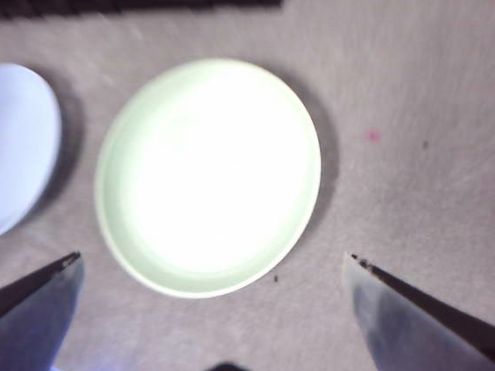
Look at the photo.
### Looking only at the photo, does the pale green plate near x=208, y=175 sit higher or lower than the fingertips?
Higher

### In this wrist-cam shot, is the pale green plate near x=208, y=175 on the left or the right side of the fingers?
left

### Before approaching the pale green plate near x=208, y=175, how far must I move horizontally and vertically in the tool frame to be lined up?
11 millimeters left, 45 millimeters down

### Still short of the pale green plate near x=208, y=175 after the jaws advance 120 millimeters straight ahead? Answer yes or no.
Yes

